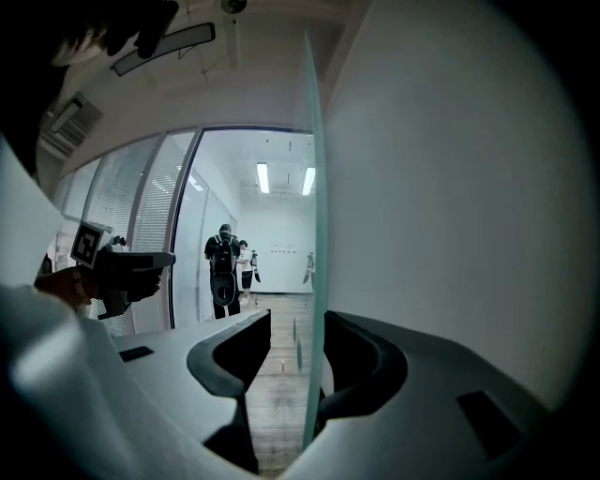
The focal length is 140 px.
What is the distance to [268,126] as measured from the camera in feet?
3.55

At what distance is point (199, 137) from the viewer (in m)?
0.99

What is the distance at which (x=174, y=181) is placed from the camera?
0.91 metres

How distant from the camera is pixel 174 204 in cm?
89.1

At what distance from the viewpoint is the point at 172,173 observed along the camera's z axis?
2.983 ft

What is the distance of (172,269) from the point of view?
2.814 ft
